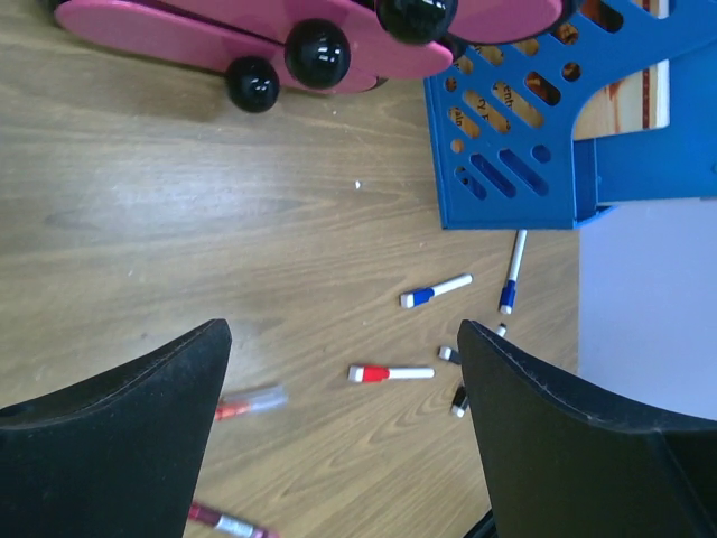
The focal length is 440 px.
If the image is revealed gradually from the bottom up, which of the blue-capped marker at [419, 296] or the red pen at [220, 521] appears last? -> the blue-capped marker
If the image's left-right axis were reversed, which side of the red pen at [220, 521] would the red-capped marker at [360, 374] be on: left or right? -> left
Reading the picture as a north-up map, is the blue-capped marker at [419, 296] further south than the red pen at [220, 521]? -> no
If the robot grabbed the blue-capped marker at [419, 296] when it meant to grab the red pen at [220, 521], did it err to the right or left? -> right
